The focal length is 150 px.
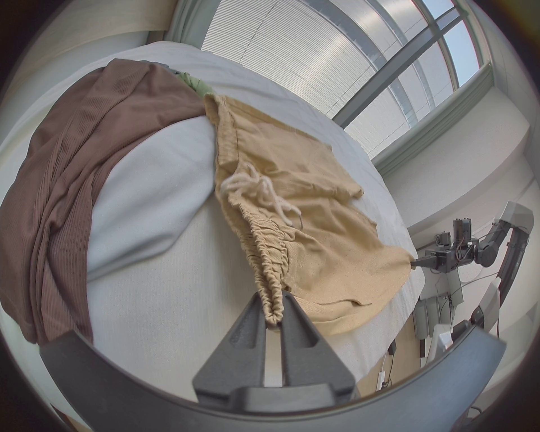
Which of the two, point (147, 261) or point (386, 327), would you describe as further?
point (386, 327)

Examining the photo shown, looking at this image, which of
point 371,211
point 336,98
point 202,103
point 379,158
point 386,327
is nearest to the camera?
point 202,103

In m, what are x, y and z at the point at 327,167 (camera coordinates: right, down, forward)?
(0.156, -0.133, 0.370)

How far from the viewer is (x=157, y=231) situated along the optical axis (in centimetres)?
11.1

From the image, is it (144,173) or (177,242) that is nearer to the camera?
(144,173)

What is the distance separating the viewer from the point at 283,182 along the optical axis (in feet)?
0.683

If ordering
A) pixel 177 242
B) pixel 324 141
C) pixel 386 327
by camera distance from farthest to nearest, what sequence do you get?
1. pixel 324 141
2. pixel 386 327
3. pixel 177 242

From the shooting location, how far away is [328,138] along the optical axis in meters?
0.593

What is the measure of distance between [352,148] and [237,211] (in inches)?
40.47

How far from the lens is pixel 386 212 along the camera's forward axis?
0.587m

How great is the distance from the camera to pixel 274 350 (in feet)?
0.401

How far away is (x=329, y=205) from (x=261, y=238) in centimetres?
20.2

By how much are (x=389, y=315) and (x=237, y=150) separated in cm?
49.6

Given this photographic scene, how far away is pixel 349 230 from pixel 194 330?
301mm

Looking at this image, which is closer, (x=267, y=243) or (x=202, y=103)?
(x=267, y=243)

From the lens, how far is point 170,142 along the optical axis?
0.421 ft

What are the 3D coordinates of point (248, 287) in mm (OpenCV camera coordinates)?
(-23, 76, 146)

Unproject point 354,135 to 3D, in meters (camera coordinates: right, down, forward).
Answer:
(0.909, -0.872, 1.317)

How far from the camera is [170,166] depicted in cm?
12.6

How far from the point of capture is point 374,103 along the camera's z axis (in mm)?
976

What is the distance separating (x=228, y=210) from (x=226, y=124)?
5.54 inches

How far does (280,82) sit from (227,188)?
1292 mm

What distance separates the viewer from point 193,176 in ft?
0.492
